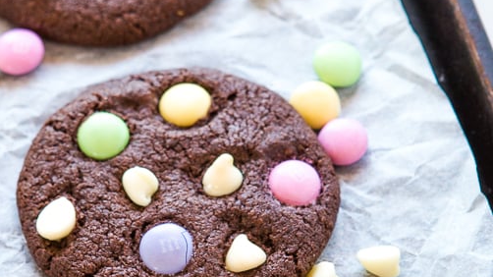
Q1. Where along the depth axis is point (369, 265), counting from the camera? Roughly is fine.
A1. roughly 47 centimeters

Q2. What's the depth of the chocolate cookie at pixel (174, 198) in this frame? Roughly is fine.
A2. roughly 47 centimeters

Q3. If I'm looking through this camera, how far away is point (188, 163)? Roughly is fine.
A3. roughly 48 centimeters

